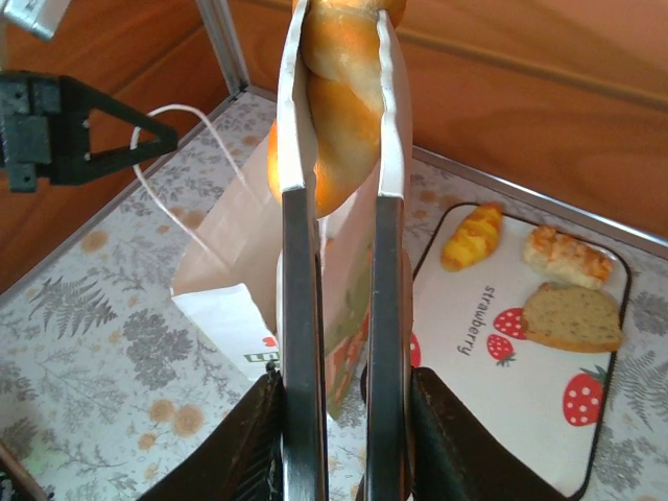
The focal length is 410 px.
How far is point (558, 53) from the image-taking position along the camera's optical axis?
505 millimetres

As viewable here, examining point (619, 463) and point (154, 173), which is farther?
point (154, 173)

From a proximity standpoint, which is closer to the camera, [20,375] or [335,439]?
[335,439]

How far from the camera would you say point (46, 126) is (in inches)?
9.24

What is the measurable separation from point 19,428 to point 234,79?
2.428ft

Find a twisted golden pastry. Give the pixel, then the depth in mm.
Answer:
(332, 125), 140 mm

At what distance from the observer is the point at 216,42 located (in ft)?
2.693

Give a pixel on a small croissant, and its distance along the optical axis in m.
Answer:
(472, 236), 0.571 m

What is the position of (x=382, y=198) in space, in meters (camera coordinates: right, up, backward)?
(0.012, 0.014, -0.102)

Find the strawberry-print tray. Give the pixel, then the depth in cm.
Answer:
[491,344], 52.7 cm

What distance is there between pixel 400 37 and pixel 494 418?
0.549 meters

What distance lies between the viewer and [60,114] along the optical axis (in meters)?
0.245

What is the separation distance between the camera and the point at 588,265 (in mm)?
526

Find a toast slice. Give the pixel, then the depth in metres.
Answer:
(572,318), 0.506 metres

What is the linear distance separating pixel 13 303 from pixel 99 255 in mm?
146

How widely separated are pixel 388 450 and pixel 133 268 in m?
0.663

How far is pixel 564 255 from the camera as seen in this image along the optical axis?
1.762ft

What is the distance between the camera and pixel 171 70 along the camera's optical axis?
0.776 m

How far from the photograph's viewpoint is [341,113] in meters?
0.140

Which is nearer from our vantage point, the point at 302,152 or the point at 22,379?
the point at 302,152

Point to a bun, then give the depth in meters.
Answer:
(569, 256), 0.535 meters

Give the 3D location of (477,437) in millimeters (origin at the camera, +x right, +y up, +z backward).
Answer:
(21, -28, -61)
